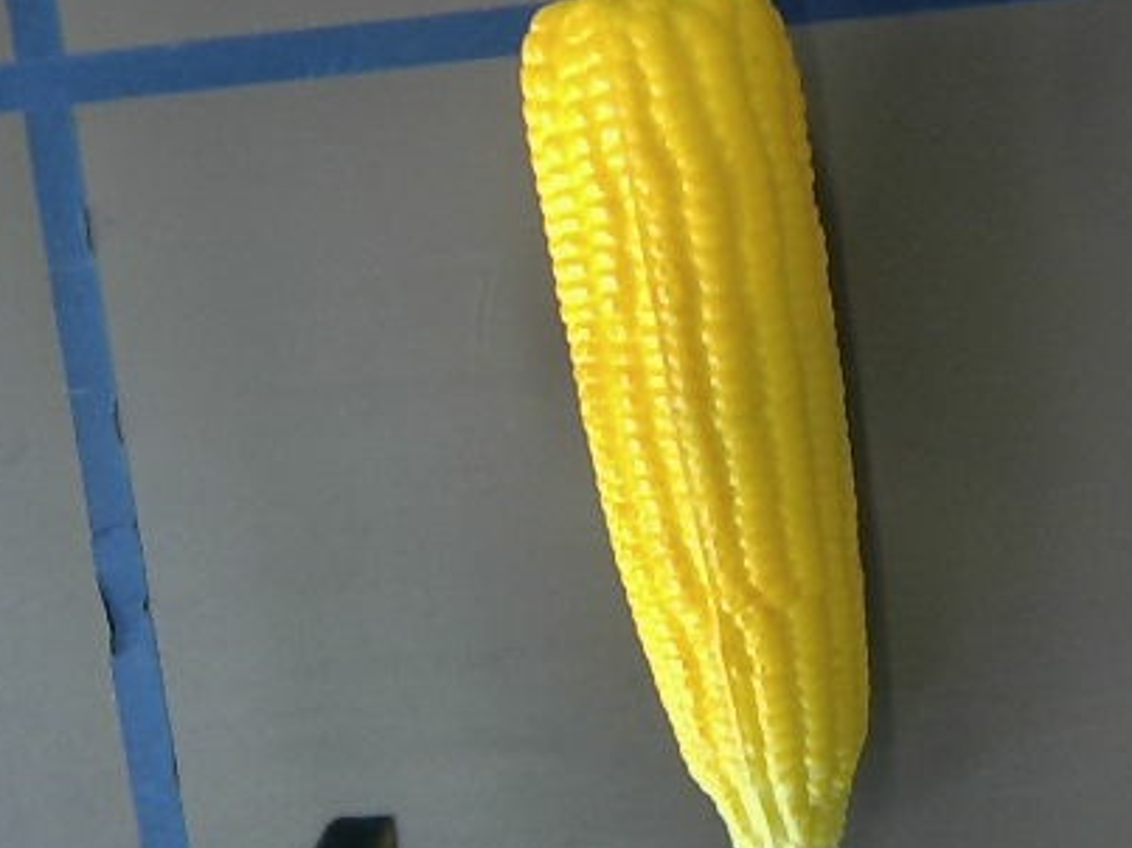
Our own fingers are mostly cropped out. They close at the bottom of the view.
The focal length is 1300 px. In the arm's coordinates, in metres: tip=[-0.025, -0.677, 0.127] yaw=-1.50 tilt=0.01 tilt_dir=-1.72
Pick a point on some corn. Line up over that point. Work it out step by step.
Corn: pixel (661, 88)
Where the gripper would land: (751, 652)
Error right in the picture ≈ -0.015 m
Error up in the picture ≈ 0.099 m
Picture right, in the arm's axes = (cos(yaw), sin(yaw)) = (cos(-1.50), sin(-1.50)) = (0.071, -0.997)
Picture up, in the arm's axes = (-sin(yaw), cos(yaw)) = (0.997, 0.071)
Move = error right × picture right + error up × picture up = -0.015 × (0.071, -0.997) + 0.099 × (0.997, 0.071) = (0.098, 0.022) m
Target = tip + move = (-0.025, -0.677) + (0.098, 0.022) = (0.073, -0.655) m
Length of the move = √(0.098² + 0.022²) = 0.100 m
Already lined up (within 0.02 m)? 0.100 ≥ 0.02, so no
